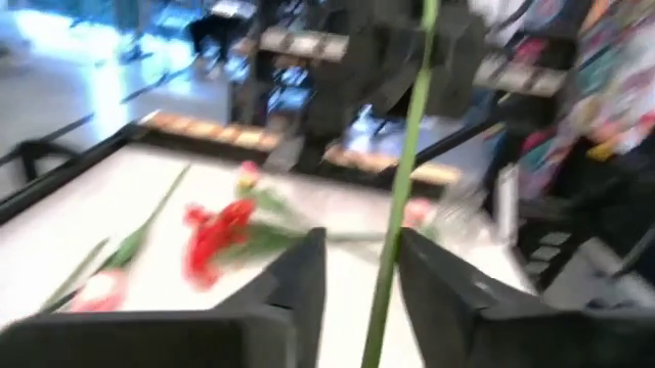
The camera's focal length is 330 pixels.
(1) The spot at pixel (45, 67) is how far from the camera, in centimetres?
Solution: 301.8 cm
(2) Let me know the depth of the spot at pixel (265, 234). (Unit: centimetres)
Solution: 45.9 cm
(3) distance the spot at pixel (124, 89) and the spot at pixel (45, 67)
(Unit: centimetres)
Solution: 77.2 cm
